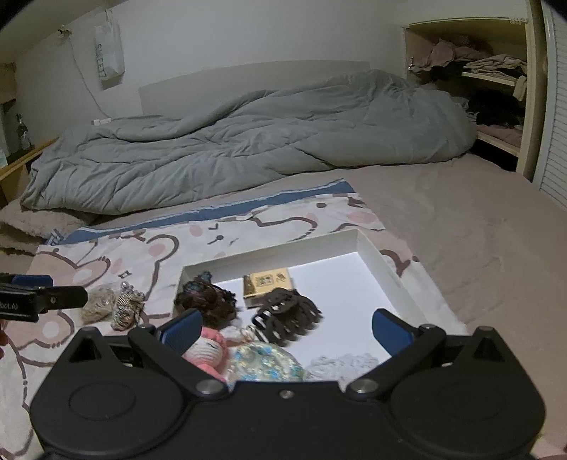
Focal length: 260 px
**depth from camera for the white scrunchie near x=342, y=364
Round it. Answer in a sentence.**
The range from the camera to the white scrunchie near x=342, y=364 is 26 cm.

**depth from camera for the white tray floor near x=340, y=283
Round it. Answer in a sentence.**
The range from the camera to the white tray floor near x=340, y=283 is 42 cm.

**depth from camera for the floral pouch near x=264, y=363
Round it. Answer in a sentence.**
The range from the camera to the floral pouch near x=264, y=363 is 28 cm.

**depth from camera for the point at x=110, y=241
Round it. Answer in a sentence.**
The range from the camera to the point at x=110, y=241 is 57 cm.

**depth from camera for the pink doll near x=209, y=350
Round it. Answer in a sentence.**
The range from the camera to the pink doll near x=209, y=350 is 29 cm.

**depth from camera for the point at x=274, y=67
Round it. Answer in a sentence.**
The range from the camera to the point at x=274, y=67 is 104 cm.

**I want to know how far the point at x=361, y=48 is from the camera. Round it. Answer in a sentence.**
The point at x=361, y=48 lies at roughly 104 cm from the camera.

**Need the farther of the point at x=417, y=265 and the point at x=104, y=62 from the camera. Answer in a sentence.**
Seen from the camera, of the point at x=417, y=265 and the point at x=104, y=62 the further one is the point at x=104, y=62.

